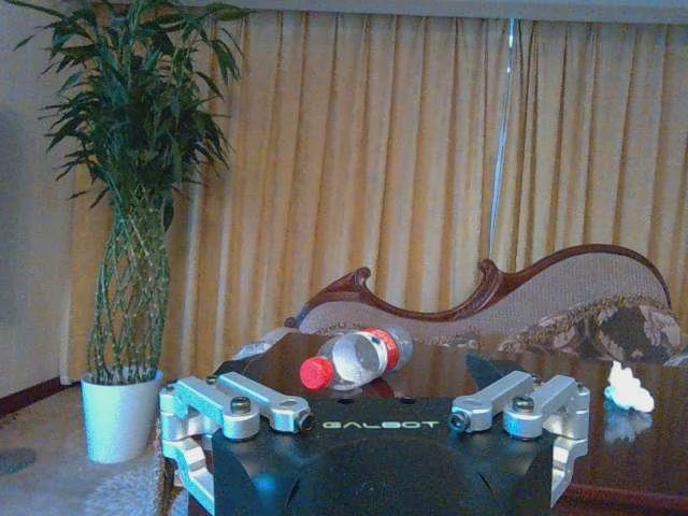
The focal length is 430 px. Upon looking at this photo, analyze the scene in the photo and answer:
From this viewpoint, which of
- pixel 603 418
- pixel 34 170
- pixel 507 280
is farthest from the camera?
pixel 34 170

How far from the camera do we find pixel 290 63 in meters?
2.454

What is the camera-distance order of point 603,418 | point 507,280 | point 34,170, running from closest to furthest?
point 603,418 → point 507,280 → point 34,170

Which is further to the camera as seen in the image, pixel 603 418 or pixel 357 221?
pixel 357 221

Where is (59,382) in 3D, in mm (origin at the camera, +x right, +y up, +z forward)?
(-1716, -710, 2504)

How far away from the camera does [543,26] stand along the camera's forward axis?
7.827ft

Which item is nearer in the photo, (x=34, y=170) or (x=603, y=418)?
(x=603, y=418)

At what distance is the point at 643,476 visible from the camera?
0.343 metres

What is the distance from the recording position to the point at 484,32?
2381 millimetres

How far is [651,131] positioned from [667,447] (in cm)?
257.6

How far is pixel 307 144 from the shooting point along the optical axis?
2.459m

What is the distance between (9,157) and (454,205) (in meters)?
2.323

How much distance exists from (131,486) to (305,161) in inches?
70.18

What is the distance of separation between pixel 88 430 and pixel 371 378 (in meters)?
1.798

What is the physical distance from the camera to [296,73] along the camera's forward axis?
2453 millimetres

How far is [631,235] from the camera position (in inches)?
93.27

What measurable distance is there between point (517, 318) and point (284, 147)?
1570 mm

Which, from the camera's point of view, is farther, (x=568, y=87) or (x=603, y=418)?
(x=568, y=87)

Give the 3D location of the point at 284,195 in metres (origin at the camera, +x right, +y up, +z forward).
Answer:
(-0.363, 0.400, 2.474)

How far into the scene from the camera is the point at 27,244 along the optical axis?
2.230 metres

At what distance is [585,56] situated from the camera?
2381 millimetres

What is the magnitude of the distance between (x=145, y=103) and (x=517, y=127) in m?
1.914

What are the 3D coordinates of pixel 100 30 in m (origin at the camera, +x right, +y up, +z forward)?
(-1.015, 0.961, 1.727)
